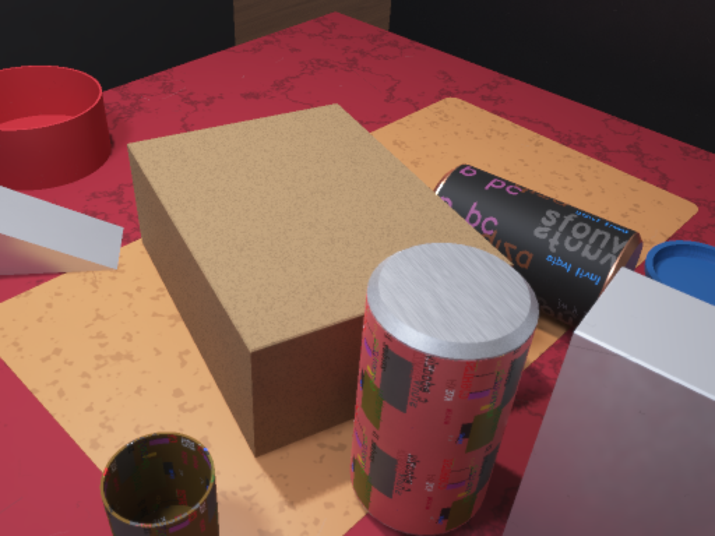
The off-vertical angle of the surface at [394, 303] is 89 degrees.
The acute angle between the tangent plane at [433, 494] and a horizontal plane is 90 degrees.
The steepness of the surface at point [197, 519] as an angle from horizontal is 90 degrees.
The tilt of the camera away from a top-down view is 51 degrees.
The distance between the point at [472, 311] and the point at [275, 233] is 6 in.
